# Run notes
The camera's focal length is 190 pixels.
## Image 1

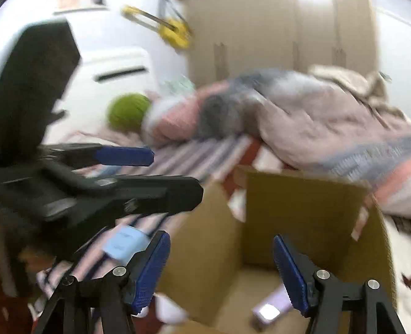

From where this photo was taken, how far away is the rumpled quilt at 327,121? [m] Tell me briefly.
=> Looks like 0.558 meters.
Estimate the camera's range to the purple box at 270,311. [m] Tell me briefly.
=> Approximately 0.170 meters.
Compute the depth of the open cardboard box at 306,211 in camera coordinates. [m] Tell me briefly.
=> 0.188 meters or so.
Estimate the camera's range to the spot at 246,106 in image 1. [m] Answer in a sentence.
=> It's 0.751 meters away.
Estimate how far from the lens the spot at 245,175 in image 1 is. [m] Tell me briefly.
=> Roughly 0.205 meters.
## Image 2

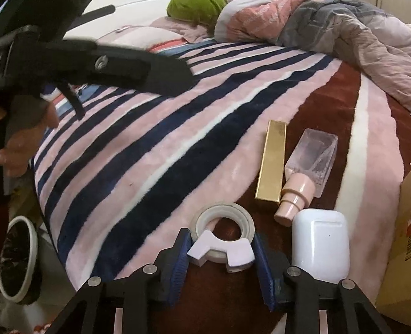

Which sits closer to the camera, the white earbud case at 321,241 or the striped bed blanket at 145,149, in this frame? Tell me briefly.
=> The white earbud case, it seems.
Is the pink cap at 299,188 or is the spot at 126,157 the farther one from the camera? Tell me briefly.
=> The spot at 126,157.
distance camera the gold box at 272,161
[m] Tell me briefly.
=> Maybe 0.145 meters.
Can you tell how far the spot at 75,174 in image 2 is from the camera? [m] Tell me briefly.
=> Close to 0.190 meters.
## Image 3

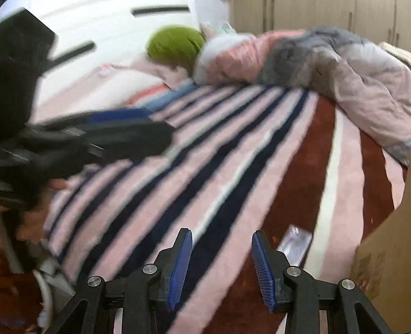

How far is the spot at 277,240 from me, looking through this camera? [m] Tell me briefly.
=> Estimated at 0.215 meters.
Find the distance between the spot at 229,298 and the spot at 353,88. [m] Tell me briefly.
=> 0.676 meters
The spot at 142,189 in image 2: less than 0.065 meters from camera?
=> No
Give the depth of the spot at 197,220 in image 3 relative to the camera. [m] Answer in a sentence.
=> It's about 0.255 meters away.
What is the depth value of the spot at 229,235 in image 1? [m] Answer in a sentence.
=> That's 0.217 meters.
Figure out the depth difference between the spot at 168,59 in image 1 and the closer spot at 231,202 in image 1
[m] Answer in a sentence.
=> It's 1.370 meters farther away.
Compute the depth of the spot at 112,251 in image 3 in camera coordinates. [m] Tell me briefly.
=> 0.227 meters or so.
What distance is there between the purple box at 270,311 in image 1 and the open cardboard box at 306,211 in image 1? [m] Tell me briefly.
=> roughly 0.132 meters
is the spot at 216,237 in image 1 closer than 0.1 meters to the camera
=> No
